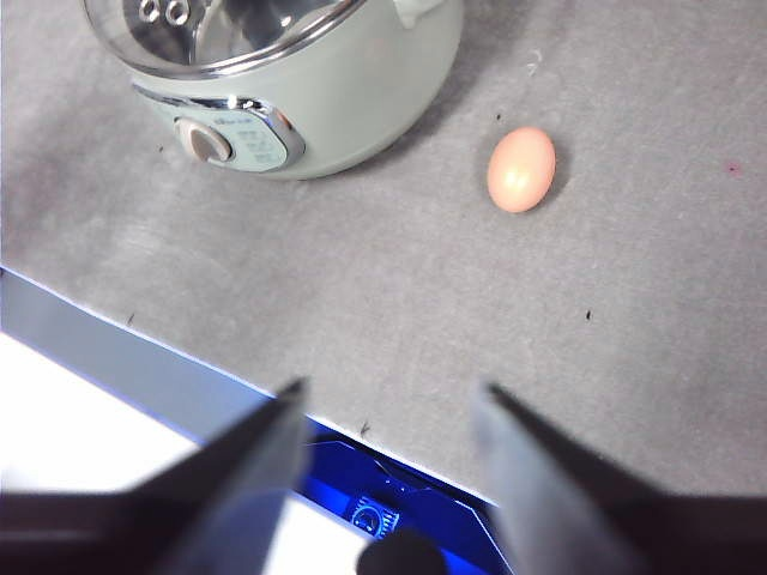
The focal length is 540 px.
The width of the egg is 42 mm.
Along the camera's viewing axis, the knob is 359 mm out.
